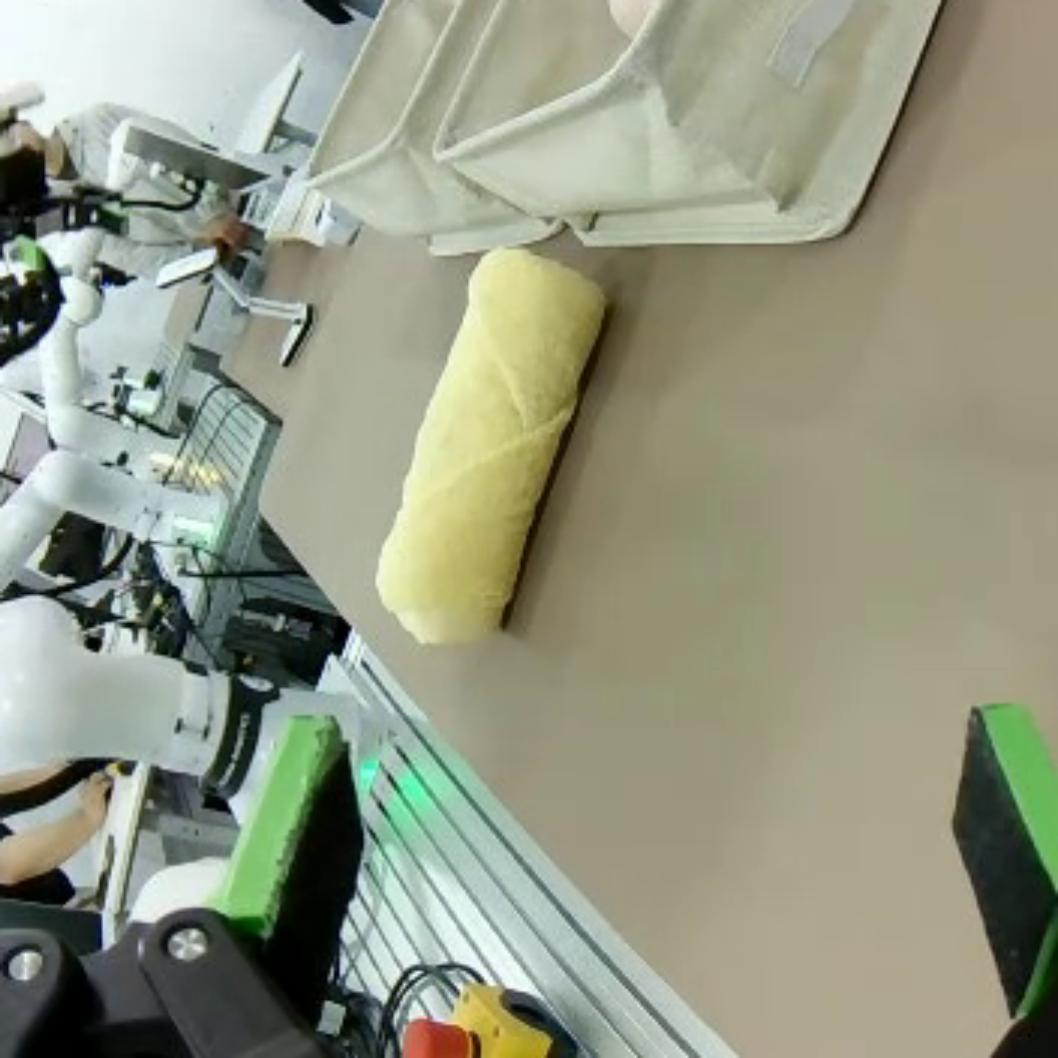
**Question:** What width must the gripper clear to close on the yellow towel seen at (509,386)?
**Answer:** Looks like 7.6 cm.

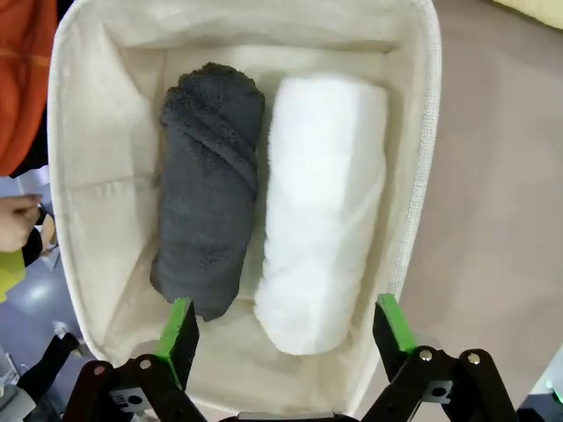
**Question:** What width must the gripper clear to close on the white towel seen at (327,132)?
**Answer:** Looks like 7.3 cm.

